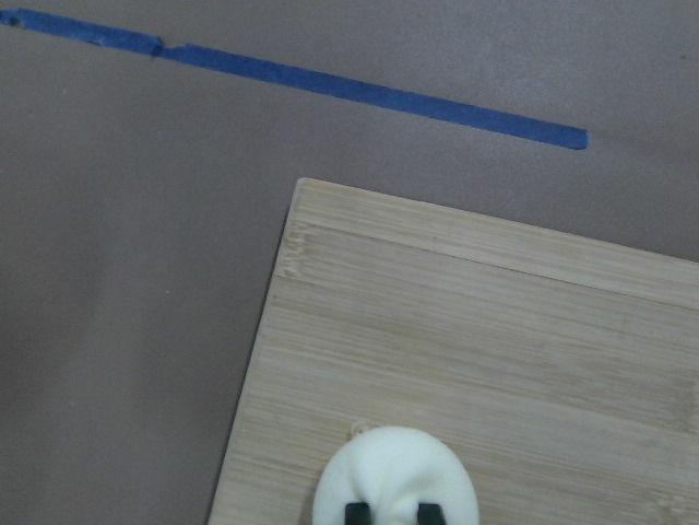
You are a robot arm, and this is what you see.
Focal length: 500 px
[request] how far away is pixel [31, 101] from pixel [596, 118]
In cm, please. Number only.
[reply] 25.1
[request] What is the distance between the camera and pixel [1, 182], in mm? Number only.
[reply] 215
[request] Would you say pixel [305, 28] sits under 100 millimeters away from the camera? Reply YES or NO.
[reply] NO
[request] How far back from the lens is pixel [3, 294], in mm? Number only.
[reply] 206
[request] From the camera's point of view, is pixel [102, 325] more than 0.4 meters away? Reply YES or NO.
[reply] NO
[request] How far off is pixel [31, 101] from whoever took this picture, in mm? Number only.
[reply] 222
